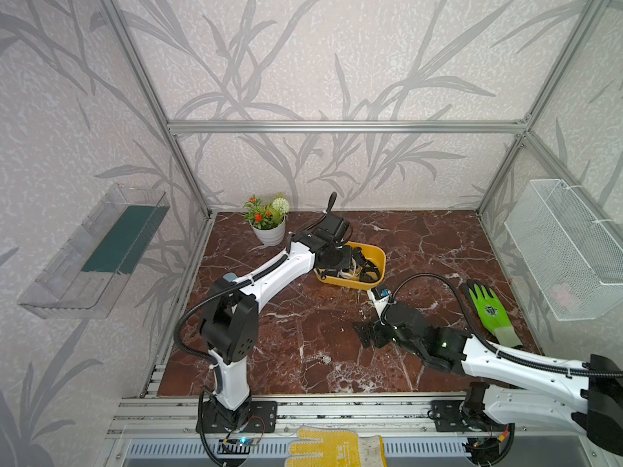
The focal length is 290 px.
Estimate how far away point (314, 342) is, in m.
0.88
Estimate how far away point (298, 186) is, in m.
1.18
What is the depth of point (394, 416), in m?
0.76
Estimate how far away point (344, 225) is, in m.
0.72
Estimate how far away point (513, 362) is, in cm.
49.1
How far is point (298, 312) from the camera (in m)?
0.94
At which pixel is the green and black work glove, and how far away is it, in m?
(490, 309), 0.923 m
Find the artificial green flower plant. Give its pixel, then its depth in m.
(262, 216), 1.005 m
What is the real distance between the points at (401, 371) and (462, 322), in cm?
26.1
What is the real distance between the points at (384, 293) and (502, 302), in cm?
52.1
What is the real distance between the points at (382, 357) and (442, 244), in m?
0.51
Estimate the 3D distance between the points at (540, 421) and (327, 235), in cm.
55.3
